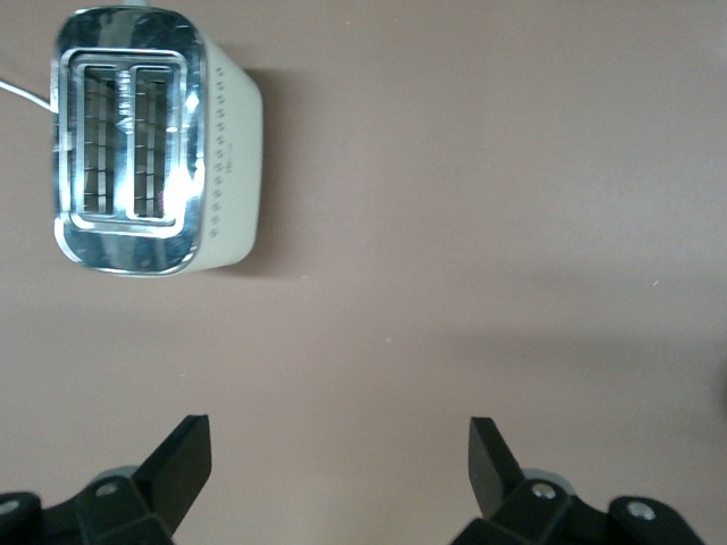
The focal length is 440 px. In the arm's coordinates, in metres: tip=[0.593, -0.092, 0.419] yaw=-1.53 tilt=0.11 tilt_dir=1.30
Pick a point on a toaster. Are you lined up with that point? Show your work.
Toaster: at (149, 142)
Where the gripper would land: (391, 306)
Offset right in the picture: about -0.234 m
Offset up in the picture: about 0.189 m
Picture right, in the arm's axes = (cos(yaw), sin(yaw)) = (cos(-1.53), sin(-1.53)) = (0.041, -0.999)
Picture up, in the arm's axes = (-sin(yaw), cos(yaw)) = (0.999, 0.041)
Move = offset right * picture right + offset up * picture up = -0.234 * (0.041, -0.999) + 0.189 * (0.999, 0.041) = (0.179, 0.242) m
Target = tip + move = (0.593, -0.092) + (0.179, 0.242) = (0.772, 0.150) m
Length of the move = sqrt(0.179^2 + 0.242^2) = 0.301 m
Lined up (within 0.02 m)? 0.301 >= 0.02, so no
